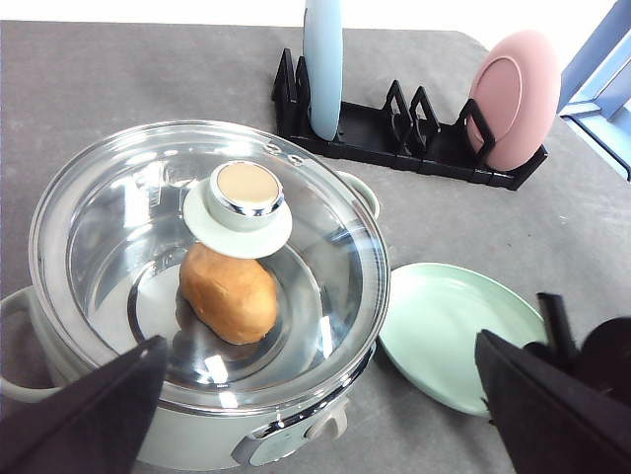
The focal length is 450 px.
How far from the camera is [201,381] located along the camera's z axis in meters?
0.358

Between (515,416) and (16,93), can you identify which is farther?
(16,93)

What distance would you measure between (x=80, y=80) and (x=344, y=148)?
350mm

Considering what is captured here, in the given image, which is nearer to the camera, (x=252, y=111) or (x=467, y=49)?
(x=252, y=111)

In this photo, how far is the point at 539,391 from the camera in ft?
0.304

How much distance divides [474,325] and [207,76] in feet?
1.664

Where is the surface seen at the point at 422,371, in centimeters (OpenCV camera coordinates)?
(9.8, 14.1, 46.9)

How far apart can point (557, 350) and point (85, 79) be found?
1.995ft

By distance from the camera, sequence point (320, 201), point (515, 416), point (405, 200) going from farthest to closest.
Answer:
point (405, 200)
point (320, 201)
point (515, 416)

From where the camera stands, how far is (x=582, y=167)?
34.48 inches

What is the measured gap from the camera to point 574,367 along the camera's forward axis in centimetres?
32.4

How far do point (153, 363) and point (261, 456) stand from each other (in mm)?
218

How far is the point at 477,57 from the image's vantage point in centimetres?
104.6

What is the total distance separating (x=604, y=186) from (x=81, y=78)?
0.894m

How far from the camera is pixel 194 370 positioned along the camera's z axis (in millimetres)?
361

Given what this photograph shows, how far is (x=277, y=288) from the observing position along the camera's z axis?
16.66 inches

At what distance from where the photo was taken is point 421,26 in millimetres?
1032

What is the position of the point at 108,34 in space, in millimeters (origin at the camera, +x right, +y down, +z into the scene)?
(-316, -291, 649)

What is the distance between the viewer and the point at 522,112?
61.2cm

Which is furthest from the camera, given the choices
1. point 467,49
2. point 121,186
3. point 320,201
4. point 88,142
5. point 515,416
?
point 467,49

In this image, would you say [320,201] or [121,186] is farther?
[320,201]

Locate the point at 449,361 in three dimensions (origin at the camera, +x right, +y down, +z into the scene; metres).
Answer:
(0.131, 0.136, 0.487)

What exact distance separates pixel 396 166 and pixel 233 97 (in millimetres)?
261
